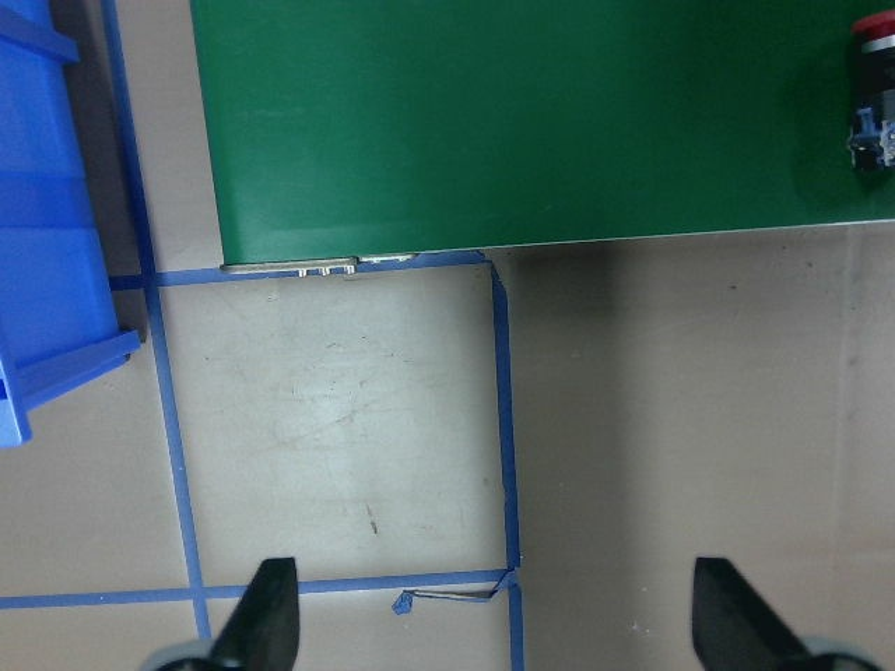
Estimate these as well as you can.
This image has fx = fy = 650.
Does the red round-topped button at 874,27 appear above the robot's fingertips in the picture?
Yes.
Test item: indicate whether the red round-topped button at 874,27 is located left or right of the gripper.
For the red round-topped button at 874,27, it's right.
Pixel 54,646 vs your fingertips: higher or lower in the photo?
In the photo, pixel 54,646 appears lower than the fingertips.
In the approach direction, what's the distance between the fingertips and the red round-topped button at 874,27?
Approximately 211 mm.
